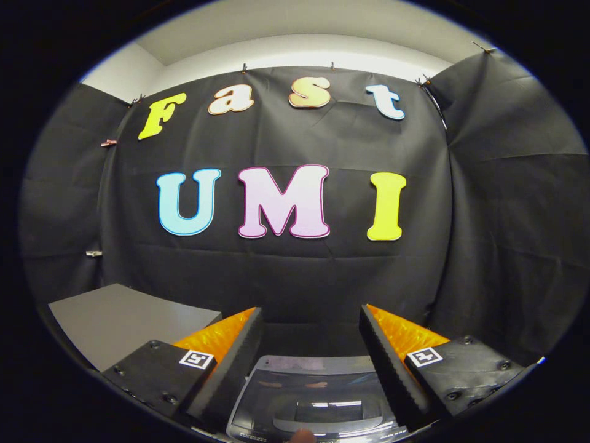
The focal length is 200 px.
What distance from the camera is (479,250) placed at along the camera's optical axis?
0.53 m

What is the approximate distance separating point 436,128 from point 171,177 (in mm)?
1310

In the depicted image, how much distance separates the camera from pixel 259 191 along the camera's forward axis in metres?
0.76

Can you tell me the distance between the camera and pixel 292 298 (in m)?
0.74

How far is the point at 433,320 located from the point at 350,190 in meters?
0.80

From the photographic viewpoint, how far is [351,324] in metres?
0.72

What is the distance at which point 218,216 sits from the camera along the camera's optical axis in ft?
2.52

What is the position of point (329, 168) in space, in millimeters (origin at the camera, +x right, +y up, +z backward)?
(132, 239, -752)

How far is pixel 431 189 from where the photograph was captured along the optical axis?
72.1cm

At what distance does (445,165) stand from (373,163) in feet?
1.26

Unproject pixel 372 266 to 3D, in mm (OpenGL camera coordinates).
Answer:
(300, -199, -730)

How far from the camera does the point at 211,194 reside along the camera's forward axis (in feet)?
2.53

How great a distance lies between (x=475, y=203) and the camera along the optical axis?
0.57 m

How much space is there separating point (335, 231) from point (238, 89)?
0.93 m

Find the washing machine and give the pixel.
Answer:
(311,400)
